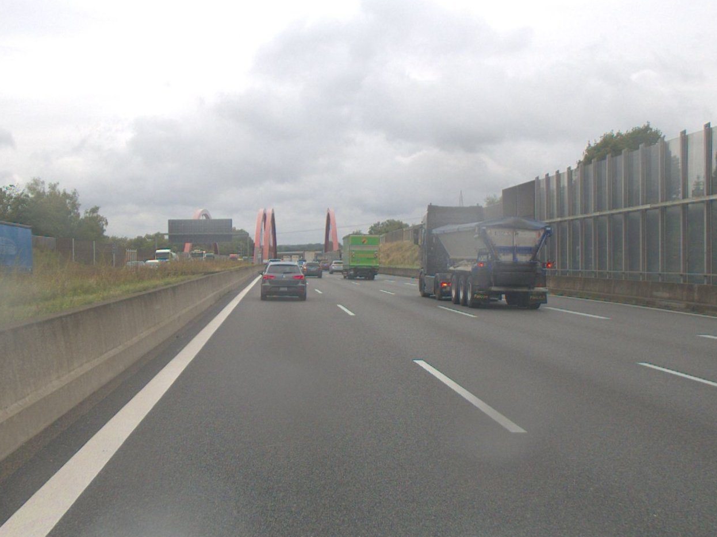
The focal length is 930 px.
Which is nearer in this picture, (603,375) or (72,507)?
(72,507)

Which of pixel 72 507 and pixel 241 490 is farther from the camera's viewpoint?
pixel 241 490

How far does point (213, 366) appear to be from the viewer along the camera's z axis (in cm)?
1329

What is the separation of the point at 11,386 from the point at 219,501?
8.31 ft

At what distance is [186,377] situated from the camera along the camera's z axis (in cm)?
1199

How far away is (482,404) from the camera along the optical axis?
33.0 feet

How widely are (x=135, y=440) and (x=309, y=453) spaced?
63.3 inches

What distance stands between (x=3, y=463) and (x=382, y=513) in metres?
2.99

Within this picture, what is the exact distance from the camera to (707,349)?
17.1 m

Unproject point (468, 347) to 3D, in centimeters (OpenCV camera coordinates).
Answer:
(193, 132, 1645)

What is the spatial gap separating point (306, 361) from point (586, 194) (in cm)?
3728

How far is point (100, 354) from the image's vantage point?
1114cm

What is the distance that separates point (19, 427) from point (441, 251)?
3318cm

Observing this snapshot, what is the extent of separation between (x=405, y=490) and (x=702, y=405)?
529 cm

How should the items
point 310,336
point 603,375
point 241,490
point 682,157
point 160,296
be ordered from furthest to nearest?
1. point 682,157
2. point 310,336
3. point 160,296
4. point 603,375
5. point 241,490

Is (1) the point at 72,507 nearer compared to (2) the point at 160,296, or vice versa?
(1) the point at 72,507

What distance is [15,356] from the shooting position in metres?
7.65

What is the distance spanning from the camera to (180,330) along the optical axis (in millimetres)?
19660

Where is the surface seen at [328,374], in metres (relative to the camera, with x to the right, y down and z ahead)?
(-0.41, 1.37, 12.64)

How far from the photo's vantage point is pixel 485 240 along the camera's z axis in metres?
30.9

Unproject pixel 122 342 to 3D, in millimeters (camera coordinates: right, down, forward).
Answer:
(-3274, 978, 12698)

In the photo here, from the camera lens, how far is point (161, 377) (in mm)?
11953

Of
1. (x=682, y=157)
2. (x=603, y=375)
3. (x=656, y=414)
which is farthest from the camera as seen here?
(x=682, y=157)
